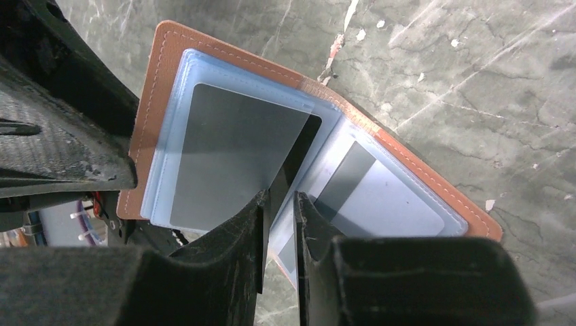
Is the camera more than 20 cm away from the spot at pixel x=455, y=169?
nope
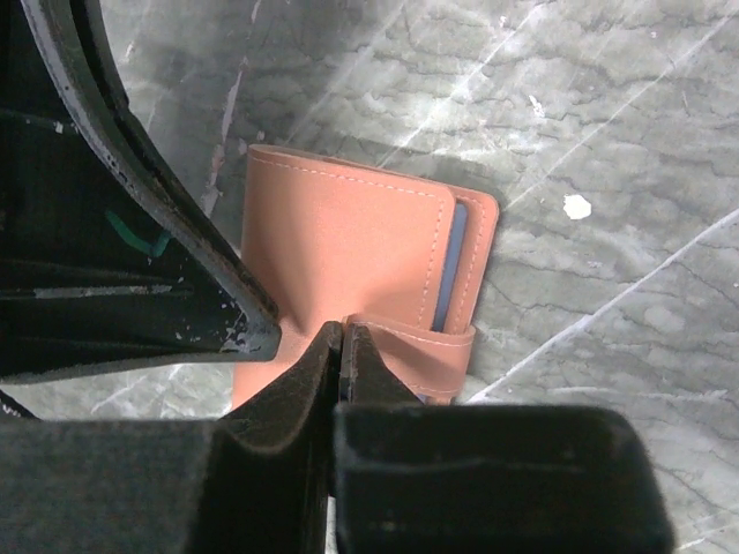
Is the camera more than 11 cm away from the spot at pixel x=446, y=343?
yep
